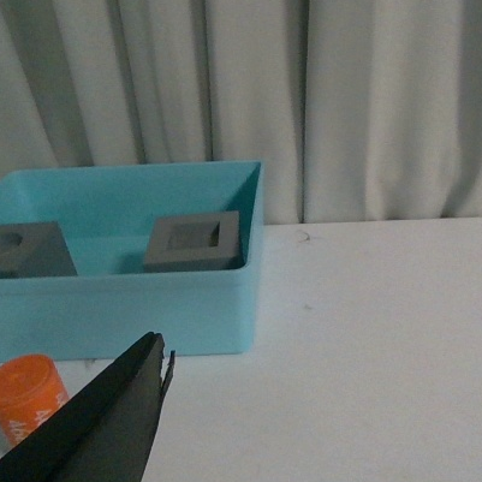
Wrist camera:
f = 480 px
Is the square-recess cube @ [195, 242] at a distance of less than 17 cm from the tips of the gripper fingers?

Nope.

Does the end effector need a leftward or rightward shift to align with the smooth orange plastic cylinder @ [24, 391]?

Left.

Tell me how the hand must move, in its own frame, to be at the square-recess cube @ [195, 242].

11.3 cm left, 18.2 cm down and 33.3 cm forward.

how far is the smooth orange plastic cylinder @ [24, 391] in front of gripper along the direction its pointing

14.5 cm.

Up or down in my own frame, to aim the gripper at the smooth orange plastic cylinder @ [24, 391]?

Down.

